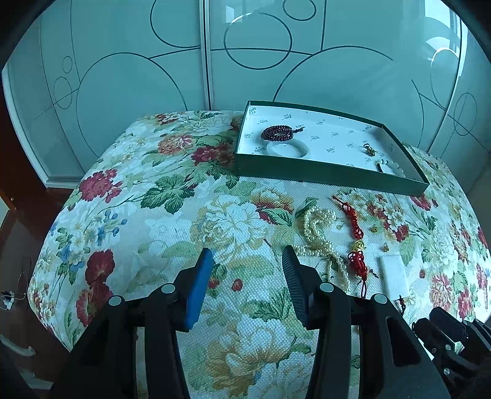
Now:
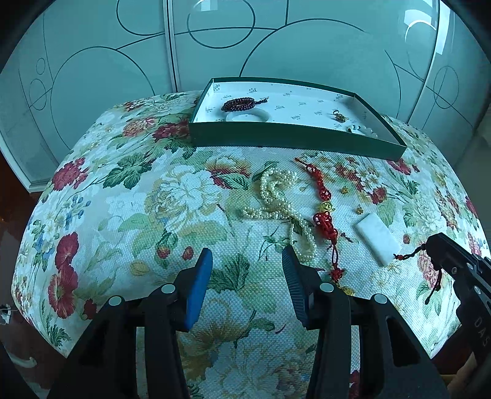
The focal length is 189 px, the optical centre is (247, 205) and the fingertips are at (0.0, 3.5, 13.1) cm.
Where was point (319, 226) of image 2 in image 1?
[352, 263]
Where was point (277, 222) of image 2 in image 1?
[317, 259]
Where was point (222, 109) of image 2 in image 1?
[262, 137]
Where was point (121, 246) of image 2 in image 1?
[166, 273]
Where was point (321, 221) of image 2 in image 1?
[355, 260]
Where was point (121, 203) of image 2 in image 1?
[163, 228]
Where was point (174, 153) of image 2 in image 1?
[216, 180]
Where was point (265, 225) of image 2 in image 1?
[307, 261]
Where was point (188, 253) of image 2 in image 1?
[237, 285]
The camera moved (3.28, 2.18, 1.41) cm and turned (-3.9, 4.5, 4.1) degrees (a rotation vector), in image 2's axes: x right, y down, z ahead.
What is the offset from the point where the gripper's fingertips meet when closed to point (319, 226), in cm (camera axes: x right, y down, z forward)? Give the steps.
Match in image 1: (352, 263)
Lens distortion: too large to triangulate
Depth ≈ 15.7 cm
Right of the camera ≈ 6.3 cm
Down from the camera ≈ 1.8 cm
Offset = (right, down, depth) - fingertips = (6.3, 1.8, 15.7) - (0.0, 3.5, 13.1) = (6.3, -1.7, 2.6) cm
Is that point where the fingertips would close? no
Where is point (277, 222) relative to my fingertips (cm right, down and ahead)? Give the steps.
Match in image 1: (317, 259)
Lens distortion: too large to triangulate
Depth ≈ 17.0 cm
Right of the camera = (x - centre x) · depth / focal length = (277 - 247) · 17.0 / 189 = 2.7 cm
Down from the camera = (y - centre y) · depth / focal length = (222 - 205) · 17.0 / 189 = 1.5 cm
Offset = (right, down, depth) - fingertips = (2.7, 1.5, 17.0) - (0.0, 3.5, 13.1) = (2.7, -2.0, 3.9) cm
Is that point where the fingertips would close? no
